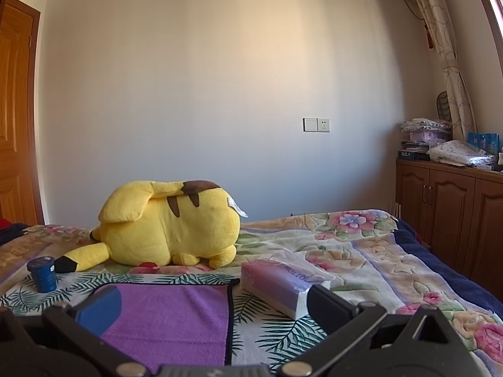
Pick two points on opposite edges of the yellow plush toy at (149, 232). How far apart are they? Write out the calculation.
True size ~ 20.4 cm
Edges: (148, 181), (150, 262)
Size in pixels = sqrt((150 - 148)**2 + (262 - 181)**2) = 81 px
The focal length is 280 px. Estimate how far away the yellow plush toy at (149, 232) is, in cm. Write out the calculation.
Distance = focal length * true size / size in pixels = 280 * 20.4 / 81 = 70.5 cm
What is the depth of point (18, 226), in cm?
86.8
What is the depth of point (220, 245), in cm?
67.5
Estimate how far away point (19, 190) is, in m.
1.473
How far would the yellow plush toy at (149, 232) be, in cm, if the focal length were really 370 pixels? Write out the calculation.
Distance = focal length * true size / size in pixels = 370 * 20.4 / 81 = 93.2 cm
